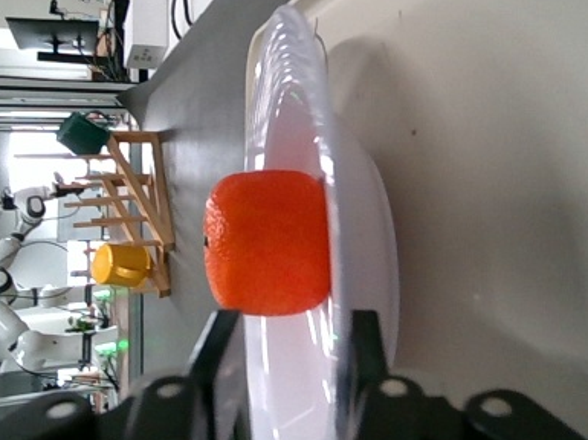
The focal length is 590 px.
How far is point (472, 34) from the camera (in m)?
0.190
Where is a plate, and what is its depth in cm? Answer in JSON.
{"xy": [294, 130], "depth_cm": 28.5}
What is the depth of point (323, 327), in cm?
28.6
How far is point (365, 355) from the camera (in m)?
0.135
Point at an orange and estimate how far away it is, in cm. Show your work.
Pixel: (266, 234)
Edges: (263, 170), (269, 315)
Apparent span = √((269 − 263)² + (315 − 170)²) = 145 px
True span ≈ 6.3 cm
Distance from the camera = focal length × true span ÷ apparent span = 590 × 6.3 ÷ 145 = 25.6 cm
